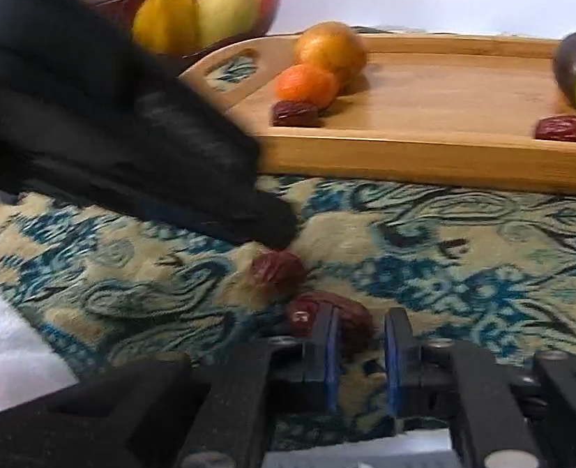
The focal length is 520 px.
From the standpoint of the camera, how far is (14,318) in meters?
0.198

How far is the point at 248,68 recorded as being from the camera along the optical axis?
1.613 ft

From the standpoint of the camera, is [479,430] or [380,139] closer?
[479,430]

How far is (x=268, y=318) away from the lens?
202 millimetres

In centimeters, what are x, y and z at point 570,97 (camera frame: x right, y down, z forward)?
(18.1, -8.7, 29.2)

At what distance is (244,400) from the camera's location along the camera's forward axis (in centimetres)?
7.8

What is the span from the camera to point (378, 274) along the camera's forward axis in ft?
0.690

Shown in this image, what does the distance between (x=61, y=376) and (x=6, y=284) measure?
0.102 meters

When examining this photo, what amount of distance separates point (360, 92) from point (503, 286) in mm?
224

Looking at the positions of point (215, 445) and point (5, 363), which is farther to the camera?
point (5, 363)

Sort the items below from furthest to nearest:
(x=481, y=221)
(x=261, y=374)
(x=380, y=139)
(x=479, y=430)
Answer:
(x=380, y=139)
(x=481, y=221)
(x=261, y=374)
(x=479, y=430)

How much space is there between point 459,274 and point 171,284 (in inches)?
4.94

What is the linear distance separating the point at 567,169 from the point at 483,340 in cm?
10.4

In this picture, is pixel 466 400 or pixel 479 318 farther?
pixel 479 318

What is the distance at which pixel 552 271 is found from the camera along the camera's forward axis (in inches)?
7.46

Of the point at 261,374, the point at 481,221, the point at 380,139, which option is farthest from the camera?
the point at 380,139

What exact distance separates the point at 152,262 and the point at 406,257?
11.9 cm

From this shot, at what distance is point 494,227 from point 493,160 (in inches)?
1.42

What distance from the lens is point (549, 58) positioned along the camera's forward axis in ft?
1.324

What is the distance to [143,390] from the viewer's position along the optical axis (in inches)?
3.16

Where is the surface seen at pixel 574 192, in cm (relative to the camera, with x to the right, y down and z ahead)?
(14.0, -1.9, 22.7)

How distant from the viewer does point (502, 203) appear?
23.4 centimetres

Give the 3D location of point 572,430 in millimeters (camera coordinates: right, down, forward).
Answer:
(41, 30, 65)
